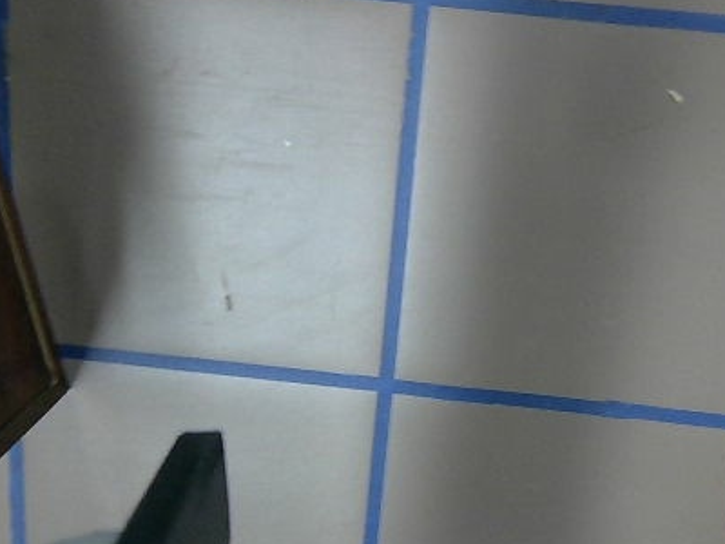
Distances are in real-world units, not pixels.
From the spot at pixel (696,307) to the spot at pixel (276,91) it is 278 millimeters.
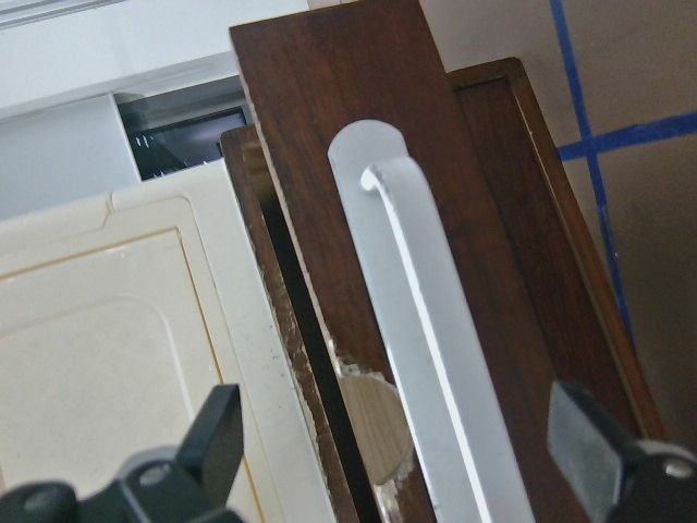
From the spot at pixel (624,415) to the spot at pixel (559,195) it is 141 millimeters.
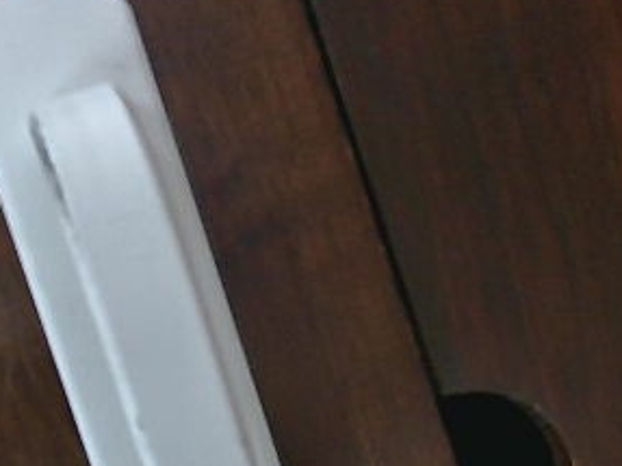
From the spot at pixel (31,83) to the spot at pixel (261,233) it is 45 millimeters.
